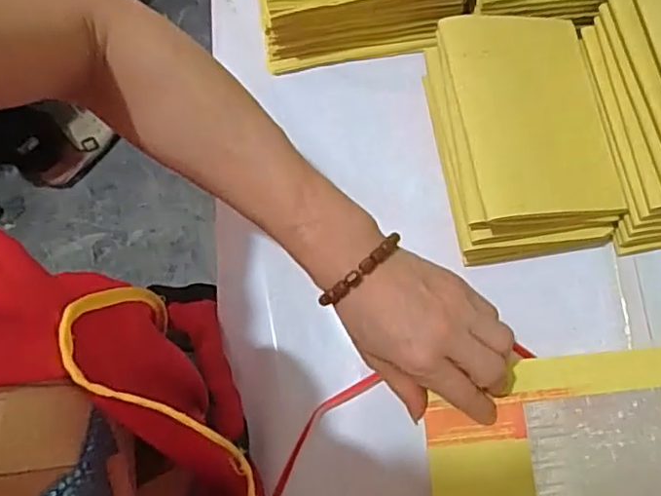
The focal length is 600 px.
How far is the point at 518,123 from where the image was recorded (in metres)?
0.443

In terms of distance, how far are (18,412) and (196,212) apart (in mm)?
1295

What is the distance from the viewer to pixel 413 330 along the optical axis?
33.3 cm

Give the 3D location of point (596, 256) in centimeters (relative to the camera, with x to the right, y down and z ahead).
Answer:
(20.8, 0.7, 45.1)

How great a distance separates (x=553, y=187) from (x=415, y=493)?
24.9 centimetres

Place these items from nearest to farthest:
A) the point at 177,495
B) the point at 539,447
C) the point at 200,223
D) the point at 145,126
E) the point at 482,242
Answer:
1. the point at 177,495
2. the point at 145,126
3. the point at 539,447
4. the point at 482,242
5. the point at 200,223

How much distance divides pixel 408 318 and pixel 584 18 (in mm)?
297

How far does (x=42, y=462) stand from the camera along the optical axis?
0.211 m

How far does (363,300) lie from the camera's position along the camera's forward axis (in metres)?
0.348

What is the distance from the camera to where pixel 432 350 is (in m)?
0.335

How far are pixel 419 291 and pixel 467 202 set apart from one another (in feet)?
0.403

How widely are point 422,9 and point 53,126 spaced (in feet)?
4.018

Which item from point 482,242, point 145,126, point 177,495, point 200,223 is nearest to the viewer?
point 177,495

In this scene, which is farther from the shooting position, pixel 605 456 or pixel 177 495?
pixel 605 456

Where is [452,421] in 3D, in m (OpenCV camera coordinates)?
(0.078, 0.111, 0.379)

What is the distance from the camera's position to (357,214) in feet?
1.187

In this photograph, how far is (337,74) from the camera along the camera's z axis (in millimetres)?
523

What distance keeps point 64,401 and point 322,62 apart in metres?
0.376

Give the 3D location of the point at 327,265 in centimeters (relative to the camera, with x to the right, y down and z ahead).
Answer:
(-0.1, 1.0, 34.8)

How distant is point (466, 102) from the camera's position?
0.436 metres

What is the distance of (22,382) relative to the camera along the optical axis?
0.209m

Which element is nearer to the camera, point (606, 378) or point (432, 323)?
point (432, 323)

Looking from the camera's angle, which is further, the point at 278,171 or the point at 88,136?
the point at 88,136
